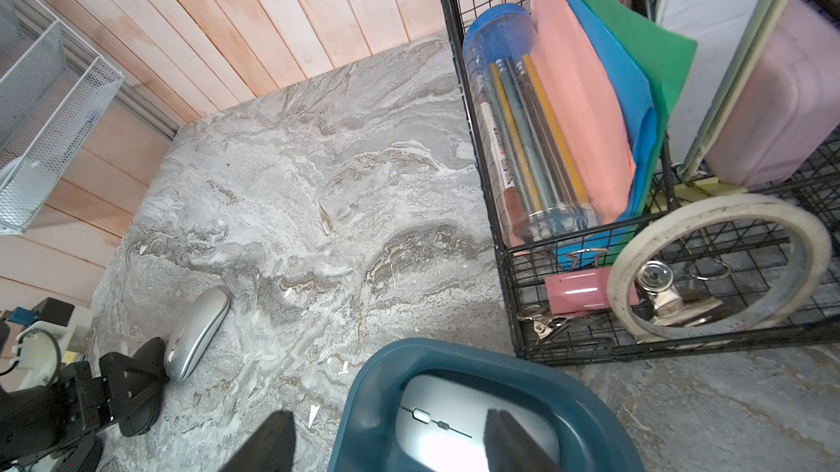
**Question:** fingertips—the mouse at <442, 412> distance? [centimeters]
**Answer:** 14.1 cm.

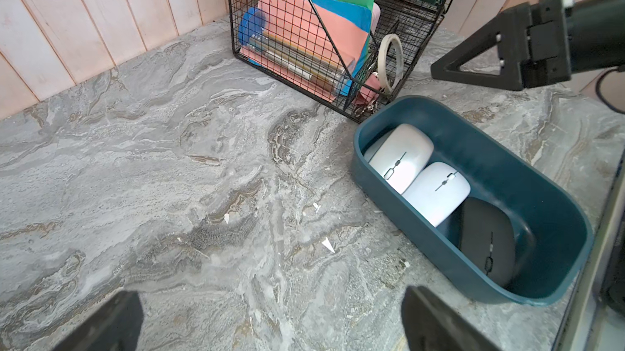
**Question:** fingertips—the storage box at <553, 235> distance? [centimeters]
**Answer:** 40.4 cm.

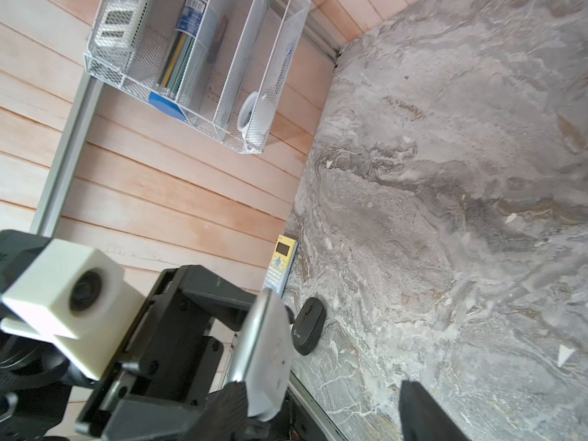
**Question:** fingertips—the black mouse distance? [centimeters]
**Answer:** 40.0 cm.

